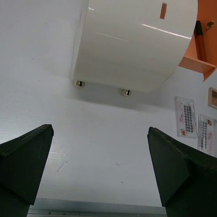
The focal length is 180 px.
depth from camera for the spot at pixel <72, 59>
~0.457m
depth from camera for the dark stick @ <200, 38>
~0.350m
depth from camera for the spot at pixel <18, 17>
~0.444m
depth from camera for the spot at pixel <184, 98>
~0.540m
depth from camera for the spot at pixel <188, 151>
~0.092m
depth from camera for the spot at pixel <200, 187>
~0.071m
